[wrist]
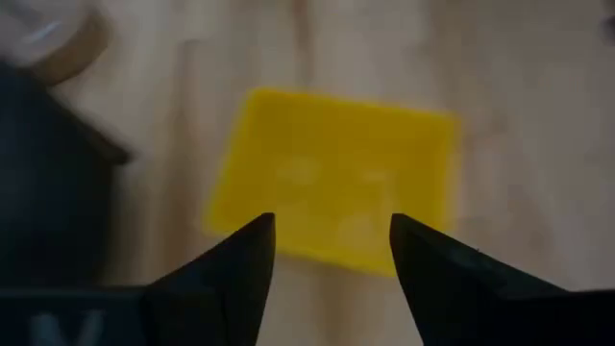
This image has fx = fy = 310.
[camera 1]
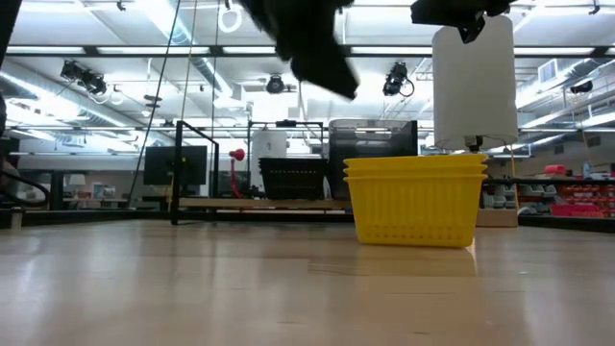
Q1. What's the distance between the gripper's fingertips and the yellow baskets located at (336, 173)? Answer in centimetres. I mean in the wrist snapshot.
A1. 18.0 centimetres

